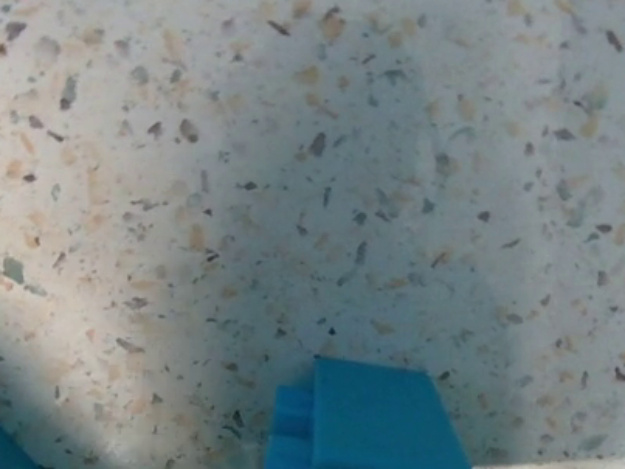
Question: For the log: distance between the point at (x=273, y=460) and the blue lego at (x=372, y=449) in centimeters? Reply in plain English.
Answer: A string stretched from the point at (x=273, y=460) to the blue lego at (x=372, y=449) would measure 1.2 cm.

Question: hey which is further back, the blue lego at (x=372, y=449) or the point at (x=131, y=333)
Reply in plain English.
Answer: Seen from the camera, of the blue lego at (x=372, y=449) and the point at (x=131, y=333) the further one is the point at (x=131, y=333).

Question: Calculate the distance from the point at (x=616, y=306) to the point at (x=131, y=333). I need it in centimeters. Reply in plain English.
Answer: As the crow flies, the point at (x=616, y=306) to the point at (x=131, y=333) is 7.8 cm.

Question: Is the point at (x=579, y=354) nearer to the point the photo was taken from than the point at (x=273, y=460)? (Y/N)
Answer: N

